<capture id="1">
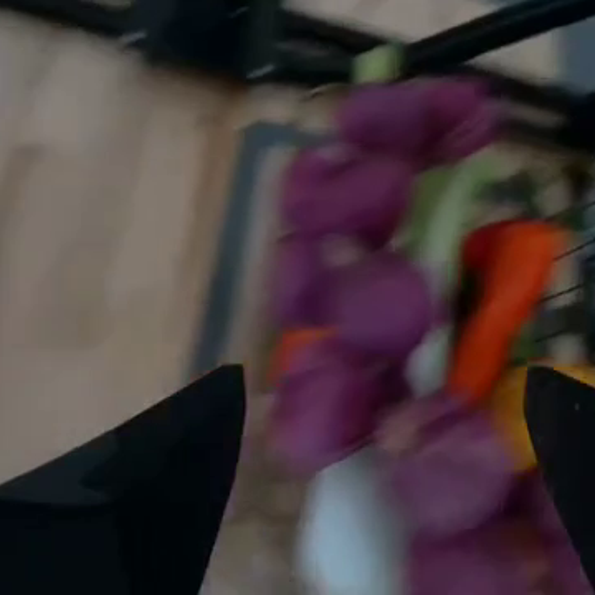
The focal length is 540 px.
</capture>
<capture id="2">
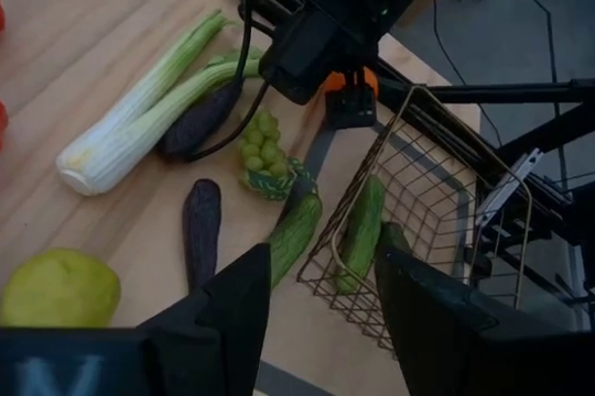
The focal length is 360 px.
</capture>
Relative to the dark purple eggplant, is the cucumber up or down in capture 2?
Down
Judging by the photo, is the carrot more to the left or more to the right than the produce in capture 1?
Right
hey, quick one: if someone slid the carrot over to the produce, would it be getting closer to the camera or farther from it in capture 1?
Closer
